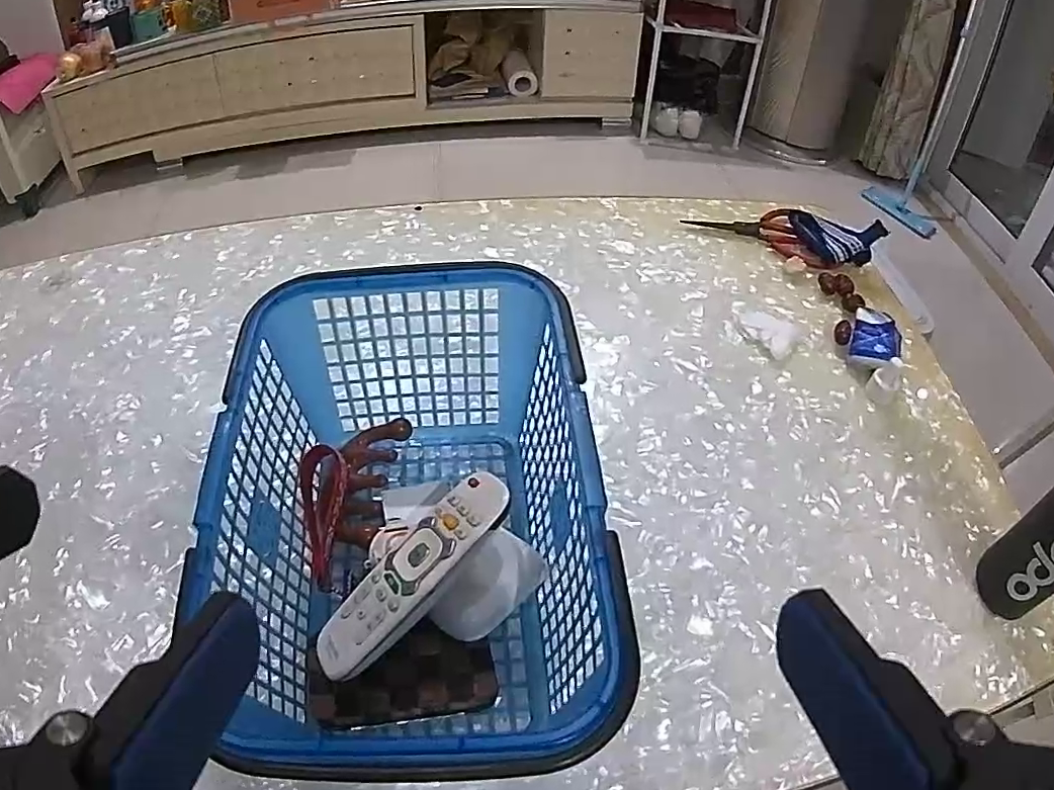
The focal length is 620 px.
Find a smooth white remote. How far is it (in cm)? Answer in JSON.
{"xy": [393, 596], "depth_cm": 30.4}
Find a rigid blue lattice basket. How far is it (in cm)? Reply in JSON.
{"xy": [466, 350], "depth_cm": 39.2}
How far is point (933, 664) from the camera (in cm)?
34.2
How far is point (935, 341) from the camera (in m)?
1.243
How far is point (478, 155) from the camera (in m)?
1.629
